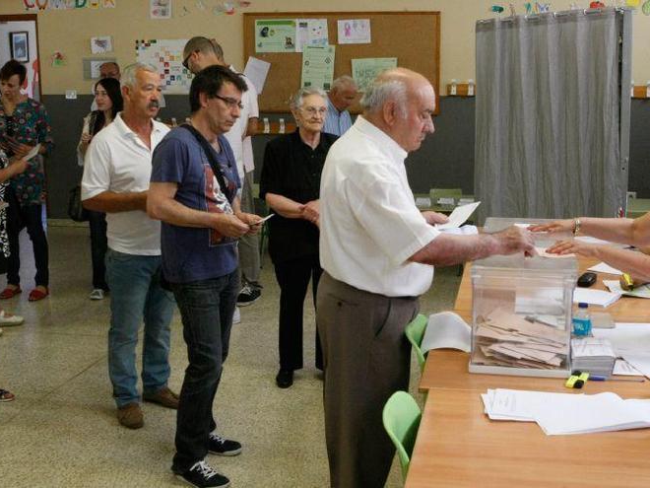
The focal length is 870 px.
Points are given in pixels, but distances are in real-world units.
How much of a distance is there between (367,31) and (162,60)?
210 cm

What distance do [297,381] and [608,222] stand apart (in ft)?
6.25

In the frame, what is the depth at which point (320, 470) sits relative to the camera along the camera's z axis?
362 centimetres

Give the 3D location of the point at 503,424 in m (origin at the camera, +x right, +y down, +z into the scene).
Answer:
(0.46, 0.46, 2.24)

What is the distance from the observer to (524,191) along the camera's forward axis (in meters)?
5.41

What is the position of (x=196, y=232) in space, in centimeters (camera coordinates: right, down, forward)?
(-49, -4, 329)

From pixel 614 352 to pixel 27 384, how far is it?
319 centimetres

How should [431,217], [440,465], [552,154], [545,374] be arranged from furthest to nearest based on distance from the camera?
[552,154]
[431,217]
[545,374]
[440,465]

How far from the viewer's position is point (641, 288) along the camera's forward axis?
3.57 meters

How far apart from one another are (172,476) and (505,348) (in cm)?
164

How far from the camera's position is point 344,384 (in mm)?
2808

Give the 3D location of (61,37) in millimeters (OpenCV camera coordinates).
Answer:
(-2709, -2117, 8952)

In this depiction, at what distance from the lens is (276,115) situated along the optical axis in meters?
8.49

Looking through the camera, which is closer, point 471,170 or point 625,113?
point 625,113

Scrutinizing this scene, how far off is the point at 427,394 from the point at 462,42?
20.0 ft

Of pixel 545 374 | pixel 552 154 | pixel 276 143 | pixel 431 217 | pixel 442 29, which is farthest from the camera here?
pixel 442 29

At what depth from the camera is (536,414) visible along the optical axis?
2276mm

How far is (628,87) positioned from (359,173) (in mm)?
3030

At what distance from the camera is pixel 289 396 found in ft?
14.6

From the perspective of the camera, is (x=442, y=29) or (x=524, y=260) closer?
(x=524, y=260)

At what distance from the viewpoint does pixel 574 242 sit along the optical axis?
3.08 metres

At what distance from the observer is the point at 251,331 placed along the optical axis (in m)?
5.61

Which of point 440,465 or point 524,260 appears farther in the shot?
point 524,260
